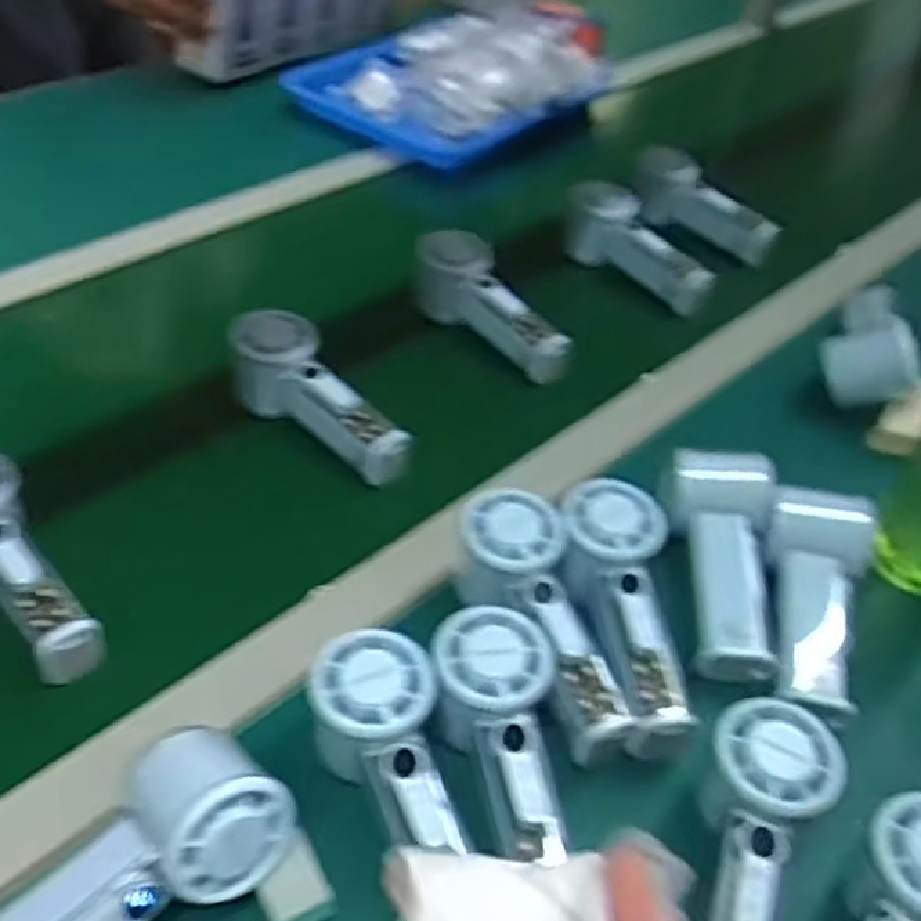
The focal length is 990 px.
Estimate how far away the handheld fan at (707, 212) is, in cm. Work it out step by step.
Edges: (634, 167), (777, 239)
Real size ≈ 14.6 cm
Size in pixels = √((777 - 634)² + (239 - 167)²) = 160 px
Distance from the camera = focal length · real size / size in pixels = 990 · 14.6 / 160 = 90.3 cm
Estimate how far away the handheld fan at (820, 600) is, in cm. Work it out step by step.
Edges: (827, 492), (803, 704)
Real size ≈ 12.3 cm
Size in pixels = √((827 - 803)² + (704 - 492)²) = 213 px
Distance from the camera = focal length · real size / size in pixels = 990 · 12.3 / 213 = 57.2 cm
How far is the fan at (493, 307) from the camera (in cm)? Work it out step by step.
Edges: (419, 237), (546, 384)
Real size ≈ 15.4 cm
Size in pixels = √((546 - 419)² + (384 - 237)²) = 194 px
Distance from the camera = focal length · real size / size in pixels = 990 · 15.4 / 194 = 78.6 cm
